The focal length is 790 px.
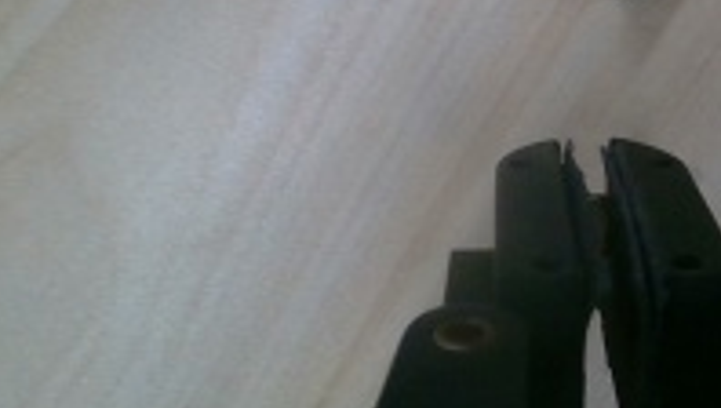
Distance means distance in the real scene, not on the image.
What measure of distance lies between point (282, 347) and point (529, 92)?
0.06 meters

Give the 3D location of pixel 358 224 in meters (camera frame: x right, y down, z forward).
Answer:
(0.000, 0.003, 0.141)

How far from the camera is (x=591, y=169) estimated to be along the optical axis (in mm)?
138

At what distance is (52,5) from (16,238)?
39mm

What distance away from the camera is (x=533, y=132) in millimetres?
138

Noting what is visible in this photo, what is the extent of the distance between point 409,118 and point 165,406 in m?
0.06

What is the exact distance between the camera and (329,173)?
14.0 cm

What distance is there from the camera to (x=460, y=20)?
0.449 ft

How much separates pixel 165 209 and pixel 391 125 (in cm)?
4.0

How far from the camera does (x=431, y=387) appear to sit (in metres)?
0.07

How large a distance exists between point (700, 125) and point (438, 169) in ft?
0.16

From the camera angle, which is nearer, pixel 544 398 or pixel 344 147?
pixel 544 398

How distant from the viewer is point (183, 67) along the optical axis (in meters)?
0.14

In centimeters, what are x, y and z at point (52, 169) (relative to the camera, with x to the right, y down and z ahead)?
(-5.0, -0.6, 14.2)

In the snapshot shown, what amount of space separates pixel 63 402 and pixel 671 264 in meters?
0.11

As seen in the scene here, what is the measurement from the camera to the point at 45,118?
0.14 metres

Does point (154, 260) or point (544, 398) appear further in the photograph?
point (154, 260)

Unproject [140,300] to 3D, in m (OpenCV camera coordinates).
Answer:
(-0.036, 0.016, 0.143)

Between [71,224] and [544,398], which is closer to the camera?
[544,398]

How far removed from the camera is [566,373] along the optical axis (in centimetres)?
7.7

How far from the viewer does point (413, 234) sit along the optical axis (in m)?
0.14
